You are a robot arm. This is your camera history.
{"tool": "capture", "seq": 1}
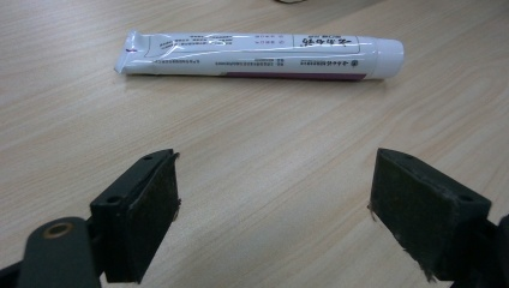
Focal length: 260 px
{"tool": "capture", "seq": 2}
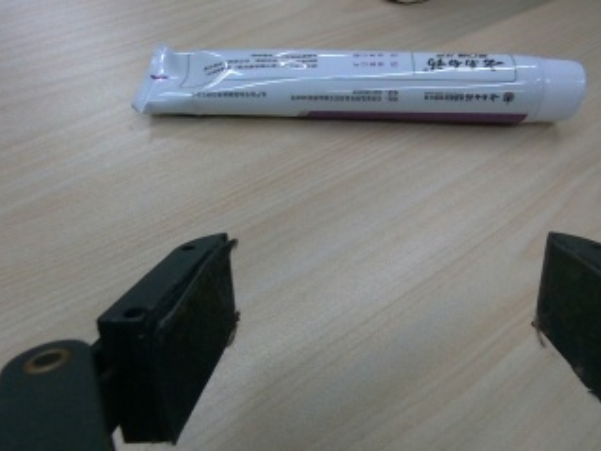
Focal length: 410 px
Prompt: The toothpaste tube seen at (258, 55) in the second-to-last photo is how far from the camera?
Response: ~7.0 inches

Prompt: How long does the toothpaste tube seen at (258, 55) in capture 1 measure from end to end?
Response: ~7.9 inches

